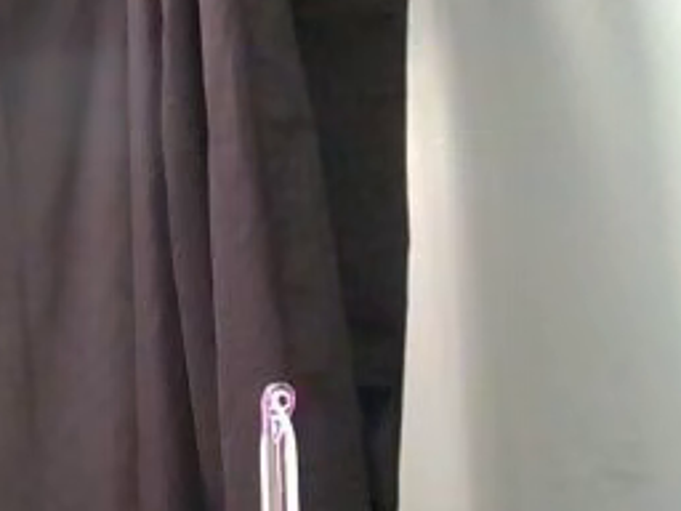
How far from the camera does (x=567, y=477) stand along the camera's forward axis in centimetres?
108.2

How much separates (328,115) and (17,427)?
48.8 cm

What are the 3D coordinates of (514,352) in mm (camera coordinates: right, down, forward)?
(189, 109, 1176)

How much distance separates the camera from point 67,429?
1102mm

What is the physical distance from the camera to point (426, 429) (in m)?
1.357

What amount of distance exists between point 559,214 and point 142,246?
0.421 meters

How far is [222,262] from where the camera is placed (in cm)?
91.9

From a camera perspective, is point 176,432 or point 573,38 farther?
point 573,38

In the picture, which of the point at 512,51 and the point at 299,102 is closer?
the point at 299,102

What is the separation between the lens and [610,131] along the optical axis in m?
1.027

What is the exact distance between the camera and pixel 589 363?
1057mm

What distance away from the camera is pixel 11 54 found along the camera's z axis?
118.3 cm

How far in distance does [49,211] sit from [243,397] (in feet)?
1.326

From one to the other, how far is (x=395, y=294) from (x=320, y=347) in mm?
278

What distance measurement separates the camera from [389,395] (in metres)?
1.169

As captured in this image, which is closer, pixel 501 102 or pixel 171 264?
pixel 171 264

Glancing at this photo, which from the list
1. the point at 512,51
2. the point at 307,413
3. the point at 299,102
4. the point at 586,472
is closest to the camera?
the point at 307,413

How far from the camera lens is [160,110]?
106.0cm

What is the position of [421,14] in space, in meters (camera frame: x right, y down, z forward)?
(0.096, -0.293, 1.367)

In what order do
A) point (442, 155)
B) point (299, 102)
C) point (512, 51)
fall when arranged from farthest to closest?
point (442, 155) > point (512, 51) > point (299, 102)

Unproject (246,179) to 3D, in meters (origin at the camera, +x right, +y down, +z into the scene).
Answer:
(-0.083, -0.064, 0.922)

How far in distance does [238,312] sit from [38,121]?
0.424 metres

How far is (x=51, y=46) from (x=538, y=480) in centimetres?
72.4
